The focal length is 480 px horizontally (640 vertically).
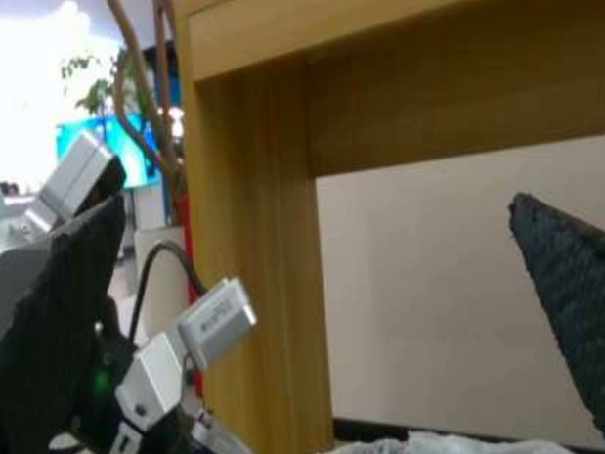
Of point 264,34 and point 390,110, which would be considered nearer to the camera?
point 264,34

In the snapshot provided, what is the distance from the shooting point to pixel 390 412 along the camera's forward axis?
1260mm

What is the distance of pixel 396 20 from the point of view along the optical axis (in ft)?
1.785

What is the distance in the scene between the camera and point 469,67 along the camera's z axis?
834mm

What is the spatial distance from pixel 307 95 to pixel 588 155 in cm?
60.0

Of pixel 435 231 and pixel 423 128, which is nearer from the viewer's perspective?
pixel 423 128

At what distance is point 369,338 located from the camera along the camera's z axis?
1270 millimetres

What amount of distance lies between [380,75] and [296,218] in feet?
0.858

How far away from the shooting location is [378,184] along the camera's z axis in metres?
1.227

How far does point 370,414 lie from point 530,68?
2.558 ft

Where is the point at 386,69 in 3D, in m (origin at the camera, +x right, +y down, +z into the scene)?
(0.160, -0.225, 0.904)

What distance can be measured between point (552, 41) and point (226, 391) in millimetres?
663

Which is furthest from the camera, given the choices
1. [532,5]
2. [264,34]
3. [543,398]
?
[543,398]

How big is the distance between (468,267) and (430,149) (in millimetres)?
358

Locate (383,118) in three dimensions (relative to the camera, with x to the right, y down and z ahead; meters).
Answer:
(0.156, -0.157, 0.916)

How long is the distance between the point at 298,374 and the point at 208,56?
1.558ft

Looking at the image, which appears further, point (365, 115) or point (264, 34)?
point (365, 115)

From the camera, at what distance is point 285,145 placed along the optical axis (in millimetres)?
916

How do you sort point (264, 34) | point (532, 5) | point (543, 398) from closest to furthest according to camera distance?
point (264, 34), point (532, 5), point (543, 398)

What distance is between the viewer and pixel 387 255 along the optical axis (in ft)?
4.032

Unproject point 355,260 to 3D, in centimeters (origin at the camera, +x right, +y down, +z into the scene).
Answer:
(14.0, 6.6, 127.3)

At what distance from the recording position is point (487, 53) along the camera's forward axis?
818mm

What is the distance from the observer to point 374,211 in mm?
1238
